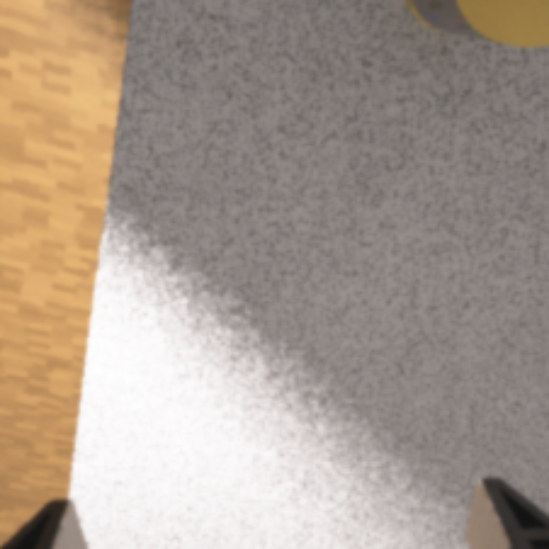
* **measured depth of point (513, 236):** 39.6 centimetres
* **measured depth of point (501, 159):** 37.6 centimetres
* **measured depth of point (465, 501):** 49.4 centimetres
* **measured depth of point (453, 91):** 36.0 centimetres
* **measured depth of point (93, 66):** 107.8 centimetres
